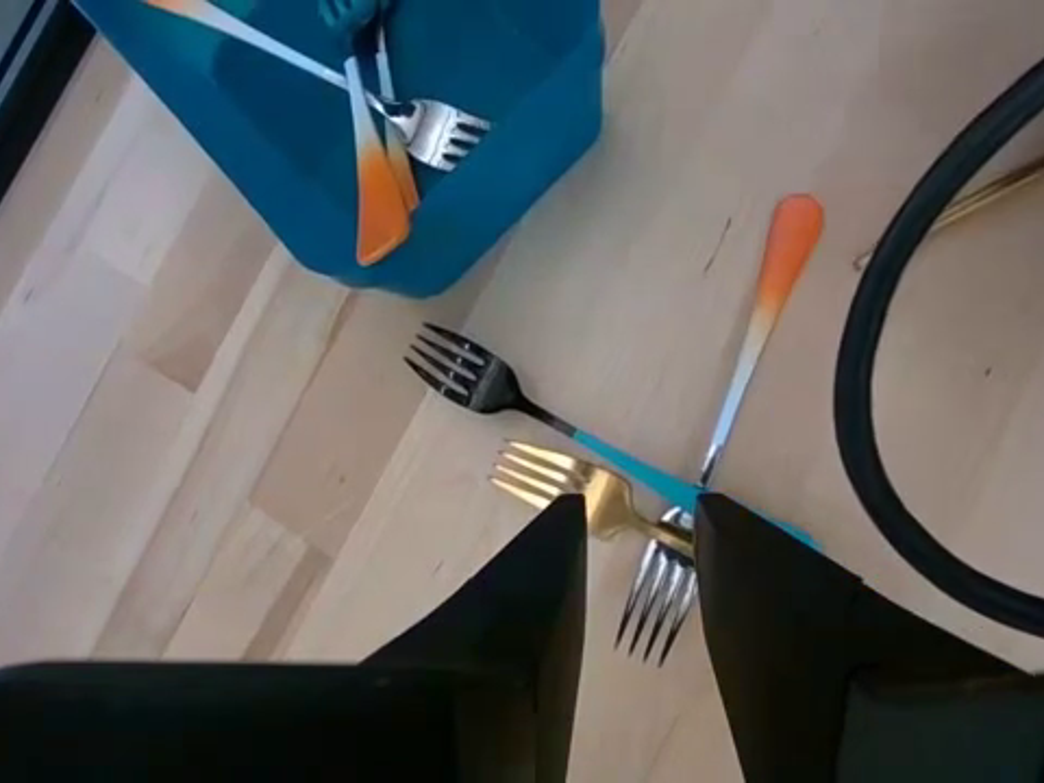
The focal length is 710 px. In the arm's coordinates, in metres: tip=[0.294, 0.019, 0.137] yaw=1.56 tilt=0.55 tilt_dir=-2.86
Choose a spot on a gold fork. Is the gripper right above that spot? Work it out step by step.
Gold fork: at (538, 475)
Where the gripper would land: (675, 520)
Offset right in the image ≈ -0.050 m
Offset up in the image ≈ 0.016 m
Image right, in the arm's axes = (cos(yaw), sin(yaw)) = (cos(1.56), sin(1.56)) = (0.011, 1.000)
Image up, in the arm's axes = (-sin(yaw), cos(yaw)) = (-1.000, 0.011)
Move = offset right · image right + offset up · image up = -0.050 · (0.011, 1.000) + 0.016 · (-1.000, 0.011) = (-0.017, -0.050) m
New position = tip + move = (0.294, 0.019) + (-0.017, -0.050) = (0.277, -0.031) m
Length of the move = √((-0.017)² + (-0.050)²) = 0.053 m
Lined up (within 0.02 m)? 0.053 ≥ 0.02, so no
